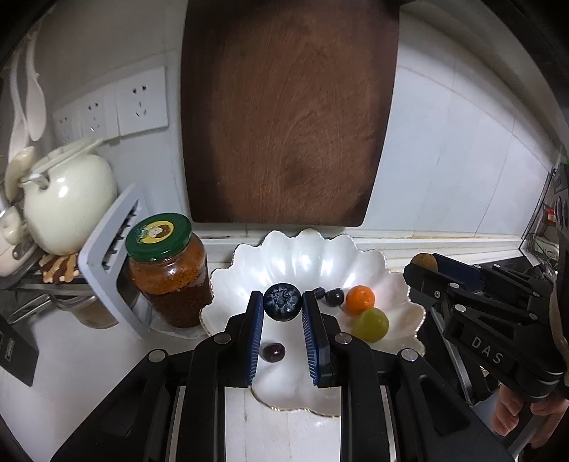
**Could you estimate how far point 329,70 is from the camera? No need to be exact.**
21cm

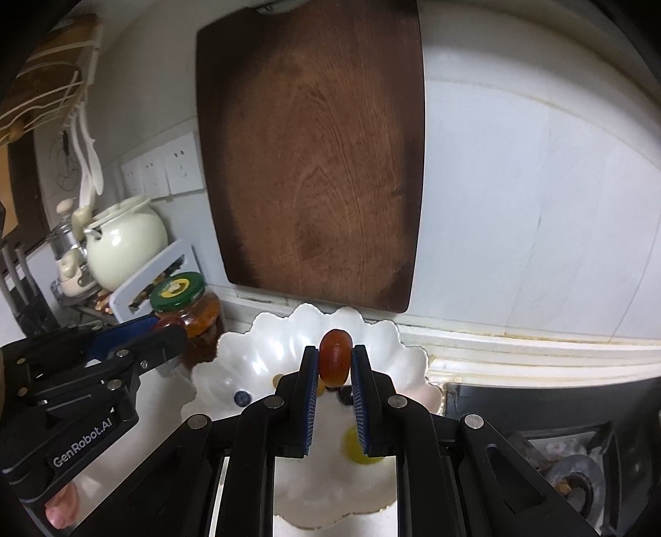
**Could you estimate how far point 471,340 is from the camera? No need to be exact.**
32cm

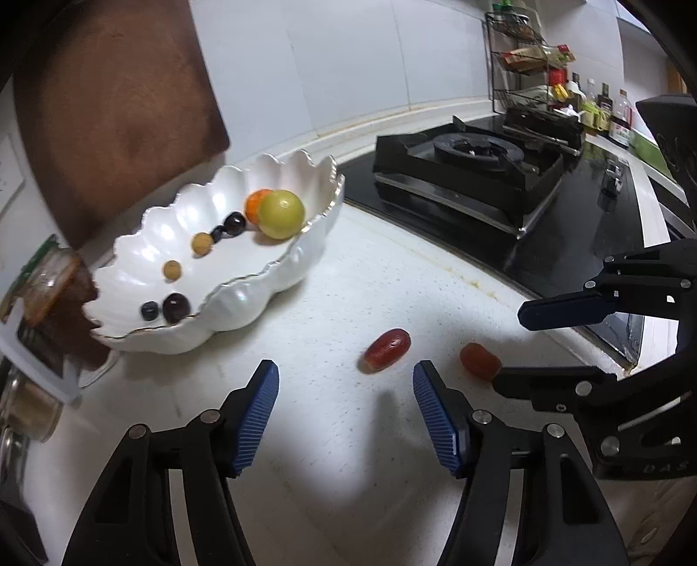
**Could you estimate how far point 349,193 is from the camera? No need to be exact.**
31cm

